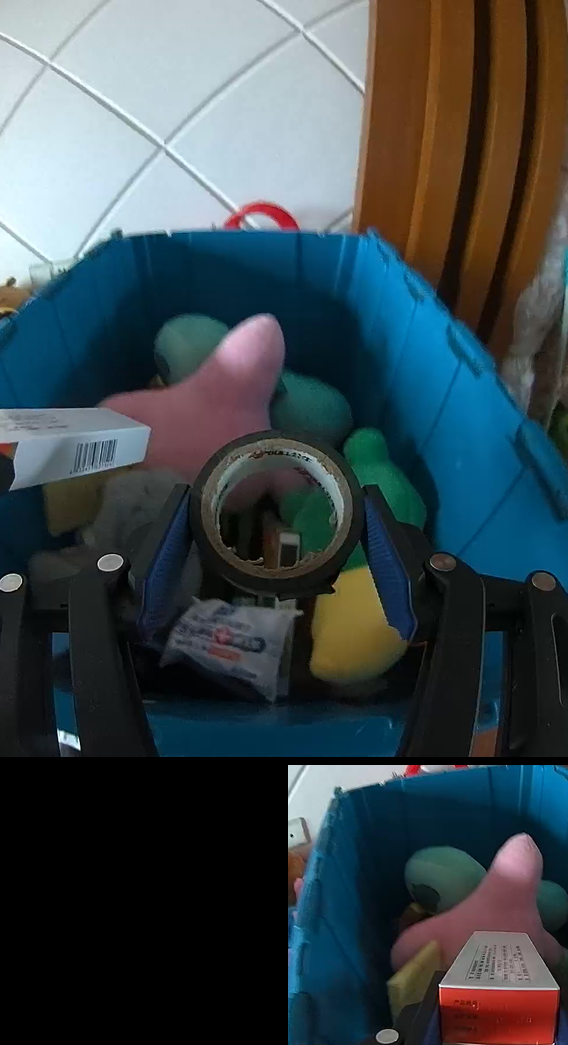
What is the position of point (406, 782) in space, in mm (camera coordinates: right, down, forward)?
(-46, -219, 503)

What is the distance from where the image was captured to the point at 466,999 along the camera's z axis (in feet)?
0.32

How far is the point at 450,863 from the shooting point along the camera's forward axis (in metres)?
0.41

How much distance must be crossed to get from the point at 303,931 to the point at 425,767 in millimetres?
651

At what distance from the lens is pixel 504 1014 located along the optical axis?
0.308 ft

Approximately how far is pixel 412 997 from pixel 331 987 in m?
0.08

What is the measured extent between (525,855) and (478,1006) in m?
0.26

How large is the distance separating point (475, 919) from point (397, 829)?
0.29 meters

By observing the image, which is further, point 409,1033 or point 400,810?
point 400,810

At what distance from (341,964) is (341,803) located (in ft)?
0.96

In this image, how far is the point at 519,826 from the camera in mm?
589

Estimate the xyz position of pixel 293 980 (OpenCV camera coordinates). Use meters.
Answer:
(-0.085, 0.045, 0.168)

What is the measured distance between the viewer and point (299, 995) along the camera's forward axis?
0.16m

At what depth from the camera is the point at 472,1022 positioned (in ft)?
0.32

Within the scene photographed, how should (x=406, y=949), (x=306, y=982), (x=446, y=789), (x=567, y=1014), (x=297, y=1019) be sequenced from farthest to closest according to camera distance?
(x=446, y=789) > (x=406, y=949) > (x=306, y=982) > (x=297, y=1019) > (x=567, y=1014)

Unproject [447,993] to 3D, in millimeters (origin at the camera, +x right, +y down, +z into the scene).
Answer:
(6, 31, 99)

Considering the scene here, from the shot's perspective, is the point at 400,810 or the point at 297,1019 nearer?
the point at 297,1019

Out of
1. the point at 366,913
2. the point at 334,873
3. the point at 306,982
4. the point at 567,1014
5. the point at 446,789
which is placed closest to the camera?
the point at 567,1014

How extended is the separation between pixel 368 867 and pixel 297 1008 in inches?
15.66

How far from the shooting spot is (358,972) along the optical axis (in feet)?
0.88

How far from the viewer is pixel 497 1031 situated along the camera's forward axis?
0.10m

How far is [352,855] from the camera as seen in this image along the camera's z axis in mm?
417
